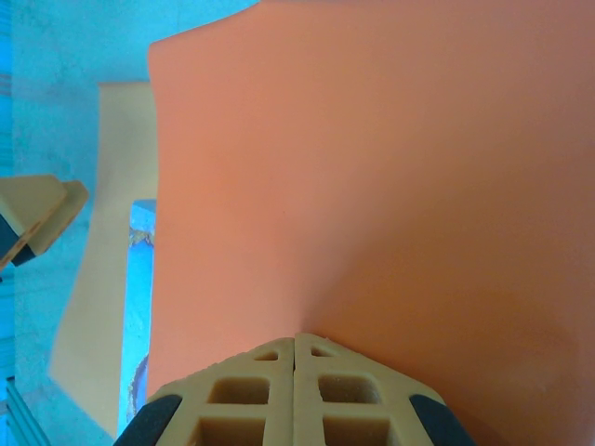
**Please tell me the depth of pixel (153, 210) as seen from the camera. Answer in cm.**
Its depth is about 14.0 centimeters.

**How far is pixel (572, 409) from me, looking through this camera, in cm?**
Somewhere near 6.6 centimeters.

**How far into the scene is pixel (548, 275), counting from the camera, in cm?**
Its depth is about 6.8 centimeters.

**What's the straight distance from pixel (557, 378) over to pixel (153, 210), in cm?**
Somewhere around 13.0 centimeters.

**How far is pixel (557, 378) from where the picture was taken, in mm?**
68 millimeters, roughly.

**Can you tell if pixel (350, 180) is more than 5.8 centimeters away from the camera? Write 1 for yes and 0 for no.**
1

